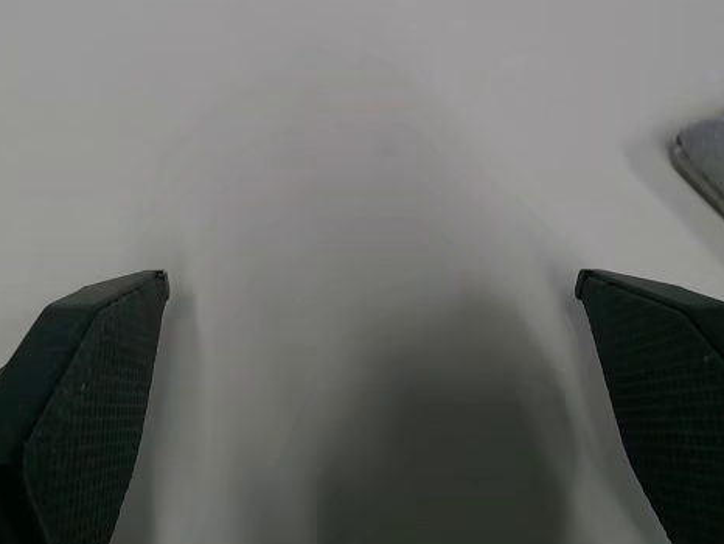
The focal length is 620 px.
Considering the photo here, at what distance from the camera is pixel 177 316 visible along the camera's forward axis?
105 millimetres

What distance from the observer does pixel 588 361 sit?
10.5cm

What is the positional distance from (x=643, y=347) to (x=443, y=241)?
0.041 m

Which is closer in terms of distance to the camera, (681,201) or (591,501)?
(591,501)

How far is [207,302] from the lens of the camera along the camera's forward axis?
107 mm

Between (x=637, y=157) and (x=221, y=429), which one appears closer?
(x=221, y=429)

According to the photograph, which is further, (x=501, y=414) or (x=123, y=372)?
(x=501, y=414)

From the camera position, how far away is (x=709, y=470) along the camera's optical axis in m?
0.071

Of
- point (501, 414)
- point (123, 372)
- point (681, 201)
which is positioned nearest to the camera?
point (123, 372)

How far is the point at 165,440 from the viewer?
0.310ft

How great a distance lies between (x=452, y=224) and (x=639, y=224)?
0.115 ft

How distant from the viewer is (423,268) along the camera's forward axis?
0.112 m

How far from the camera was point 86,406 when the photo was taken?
0.067 m

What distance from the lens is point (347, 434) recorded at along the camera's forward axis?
0.097 metres

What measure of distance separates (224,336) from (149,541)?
0.033 m

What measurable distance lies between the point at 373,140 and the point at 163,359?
0.196ft

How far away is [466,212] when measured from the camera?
119mm

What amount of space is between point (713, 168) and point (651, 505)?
0.070 metres

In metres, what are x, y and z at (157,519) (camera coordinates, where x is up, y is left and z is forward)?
(-0.036, 0.030, 0.089)

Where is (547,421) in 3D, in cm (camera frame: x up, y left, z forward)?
(-2.4, -2.9, 9.9)

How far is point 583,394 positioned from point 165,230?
0.079 meters

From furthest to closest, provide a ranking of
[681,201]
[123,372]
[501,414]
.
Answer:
[681,201], [501,414], [123,372]

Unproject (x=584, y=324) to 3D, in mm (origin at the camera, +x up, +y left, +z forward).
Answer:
(-9, -38, 108)
